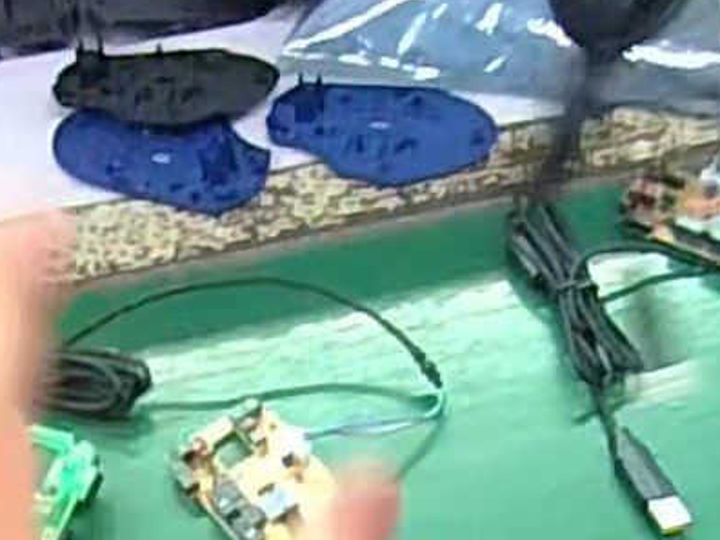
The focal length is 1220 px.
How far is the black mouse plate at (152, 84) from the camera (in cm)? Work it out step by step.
Edge pixels: (52, 88), (275, 88)
True size ≈ 11.2 cm
Size in pixels = 275 - 52 = 223 px
Depth = focal length * true size / size in pixels = 1220 * 11.2 / 223 = 61.3 cm
